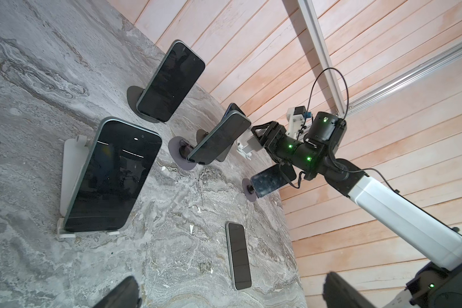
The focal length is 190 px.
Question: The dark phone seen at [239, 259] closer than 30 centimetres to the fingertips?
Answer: nope

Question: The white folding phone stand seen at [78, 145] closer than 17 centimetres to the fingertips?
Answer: nope

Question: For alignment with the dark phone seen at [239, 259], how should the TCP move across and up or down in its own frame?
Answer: 2.5 centimetres to the right, 29.7 centimetres down

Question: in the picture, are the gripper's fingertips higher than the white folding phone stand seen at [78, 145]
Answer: nope

